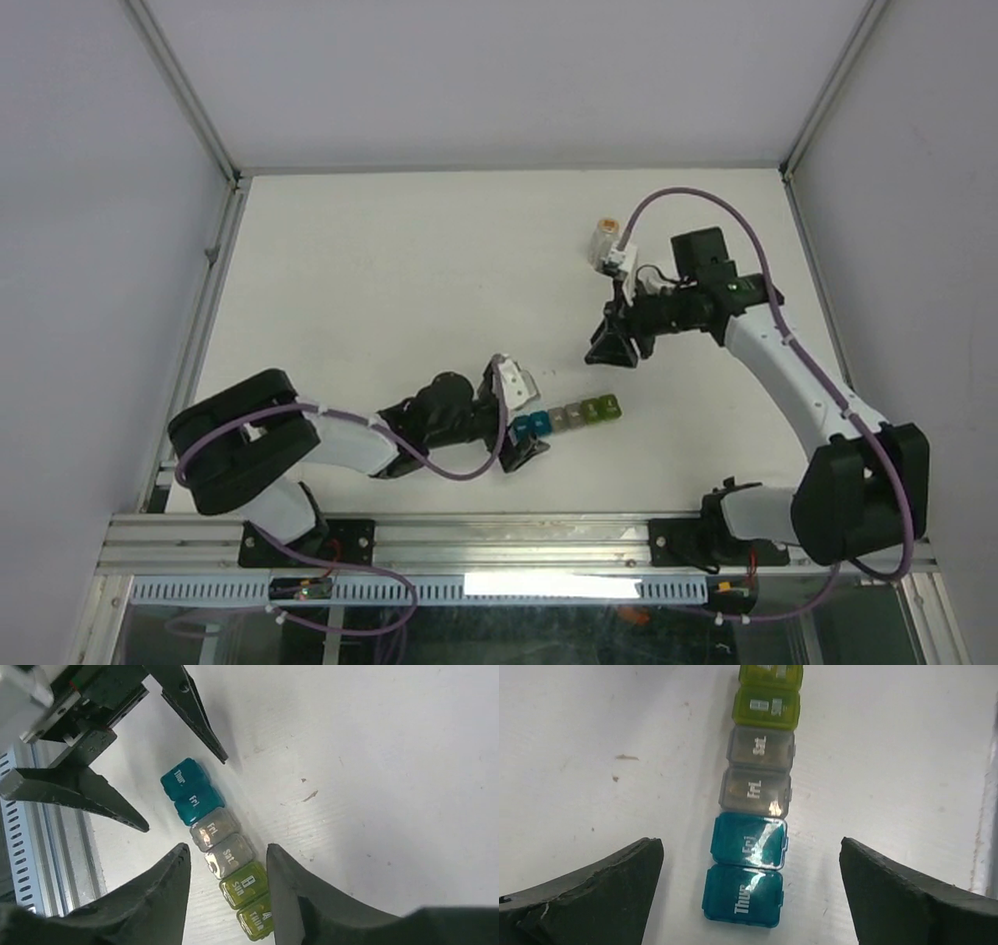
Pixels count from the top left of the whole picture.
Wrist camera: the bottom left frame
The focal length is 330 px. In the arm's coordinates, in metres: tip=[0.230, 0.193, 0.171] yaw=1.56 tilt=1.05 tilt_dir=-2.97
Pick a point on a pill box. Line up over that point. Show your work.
Pill box: pixel (218, 840)
Going straight down, the gripper lands at: (281, 855)
Offset right in the image ≈ -0.053 m
Offset up in the image ≈ 0.013 m
Image right, in the arm's axes = (cos(yaw), sin(yaw)) = (cos(1.56), sin(1.56)) = (0.011, 1.000)
Image up, in the arm's axes = (-sin(yaw), cos(yaw)) = (-1.000, 0.011)
Move = offset right × image right + offset up × image up = -0.053 × (0.011, 1.000) + 0.013 × (-1.000, 0.011) = (-0.014, -0.053) m
Target = tip + move = (0.230, 0.193) + (-0.014, -0.053) = (0.216, 0.140) m
Distance to move = √((-0.014)² + (-0.053)²) = 0.055 m
Already lined up (within 0.02 m)? 0.055 ≥ 0.02, so no
